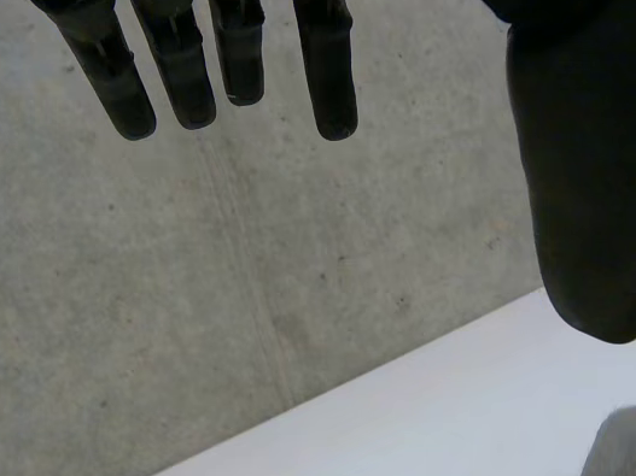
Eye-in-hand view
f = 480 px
### Please report the distance between the lens and the spot at x=221, y=130.
That's 63.2 centimetres.

### Who is nearer to the camera, the spot at x=367, y=472 or the spot at x=48, y=359?
Pretty sure it's the spot at x=367, y=472.

### If you measured straight from the spot at x=398, y=16 to the spot at x=48, y=359 with a ruler, what would you get?
69.8 centimetres or so.

### From the spot at x=0, y=256, how far is the spot at x=367, y=472?
About 45.0 centimetres.

